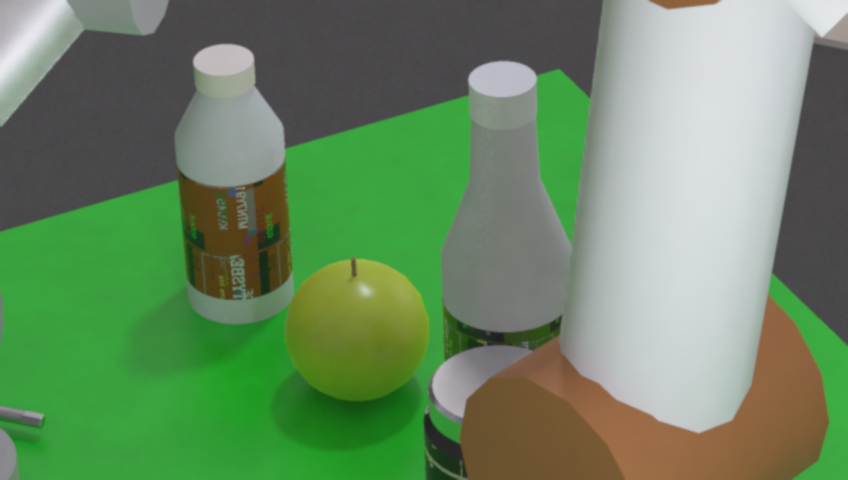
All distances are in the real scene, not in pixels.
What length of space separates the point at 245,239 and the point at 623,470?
0.440m

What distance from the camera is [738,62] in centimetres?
126.6

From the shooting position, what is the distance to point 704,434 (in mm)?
1389

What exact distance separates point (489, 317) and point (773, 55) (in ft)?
1.106

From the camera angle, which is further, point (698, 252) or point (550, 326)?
point (550, 326)

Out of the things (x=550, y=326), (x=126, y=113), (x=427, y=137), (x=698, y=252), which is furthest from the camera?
(x=126, y=113)

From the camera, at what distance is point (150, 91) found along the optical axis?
140.88 inches

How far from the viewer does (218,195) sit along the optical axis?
5.727 ft

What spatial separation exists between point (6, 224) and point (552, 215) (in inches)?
73.54

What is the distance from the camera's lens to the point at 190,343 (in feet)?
5.829

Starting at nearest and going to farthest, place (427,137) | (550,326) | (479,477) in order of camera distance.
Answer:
(479,477), (550,326), (427,137)

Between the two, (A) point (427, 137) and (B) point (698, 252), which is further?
(A) point (427, 137)

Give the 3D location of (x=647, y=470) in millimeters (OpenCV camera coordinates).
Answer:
(88, 91, 1371)

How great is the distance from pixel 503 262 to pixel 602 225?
0.232 meters

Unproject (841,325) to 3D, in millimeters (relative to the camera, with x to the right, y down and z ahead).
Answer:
(383, 79, 3201)

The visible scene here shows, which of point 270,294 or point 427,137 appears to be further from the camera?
point 427,137

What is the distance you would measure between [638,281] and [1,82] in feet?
0.834

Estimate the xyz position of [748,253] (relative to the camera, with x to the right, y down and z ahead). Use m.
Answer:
(0.124, 0.005, 1.336)

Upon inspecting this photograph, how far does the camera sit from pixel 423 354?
171.9cm

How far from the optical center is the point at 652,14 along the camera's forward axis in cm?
126.2

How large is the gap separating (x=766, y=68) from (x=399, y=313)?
0.458 metres

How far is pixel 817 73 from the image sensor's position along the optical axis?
11.699 ft

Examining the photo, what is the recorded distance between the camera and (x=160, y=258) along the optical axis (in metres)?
1.841
